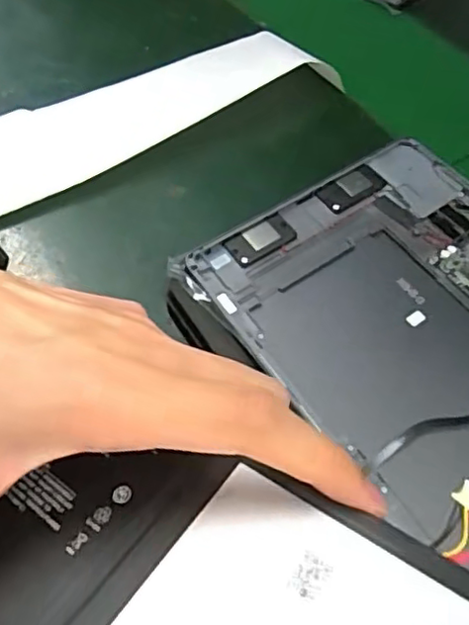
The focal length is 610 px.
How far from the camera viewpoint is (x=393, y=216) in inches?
13.42

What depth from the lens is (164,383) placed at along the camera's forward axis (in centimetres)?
18.1

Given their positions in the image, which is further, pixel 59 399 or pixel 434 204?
pixel 434 204

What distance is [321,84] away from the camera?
43.6 cm

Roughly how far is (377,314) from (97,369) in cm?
17.0

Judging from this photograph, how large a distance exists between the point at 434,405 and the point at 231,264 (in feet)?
0.370

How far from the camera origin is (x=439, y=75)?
0.515 meters

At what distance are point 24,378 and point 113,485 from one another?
47 millimetres

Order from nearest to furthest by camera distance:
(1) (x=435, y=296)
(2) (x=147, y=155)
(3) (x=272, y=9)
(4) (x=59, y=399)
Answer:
(4) (x=59, y=399) → (1) (x=435, y=296) → (2) (x=147, y=155) → (3) (x=272, y=9)

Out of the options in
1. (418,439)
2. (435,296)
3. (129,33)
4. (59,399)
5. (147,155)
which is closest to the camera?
(59,399)

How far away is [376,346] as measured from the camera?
0.302 metres

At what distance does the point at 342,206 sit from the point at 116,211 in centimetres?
13.3

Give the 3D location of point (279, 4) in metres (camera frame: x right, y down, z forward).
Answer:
(0.044, -0.289, 0.532)

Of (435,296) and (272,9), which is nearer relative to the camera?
(435,296)

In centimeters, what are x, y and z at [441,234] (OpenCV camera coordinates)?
(11.1, -4.3, 33.4)

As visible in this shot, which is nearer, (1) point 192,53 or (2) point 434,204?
(2) point 434,204

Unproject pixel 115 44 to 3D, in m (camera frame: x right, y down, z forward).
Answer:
(-0.095, -0.212, 0.448)

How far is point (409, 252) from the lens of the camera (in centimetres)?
32.8

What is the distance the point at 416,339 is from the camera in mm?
306

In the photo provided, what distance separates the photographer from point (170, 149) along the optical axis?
37.3cm

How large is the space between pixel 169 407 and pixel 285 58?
1.154 feet

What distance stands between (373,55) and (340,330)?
1.101 ft

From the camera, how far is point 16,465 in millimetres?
175
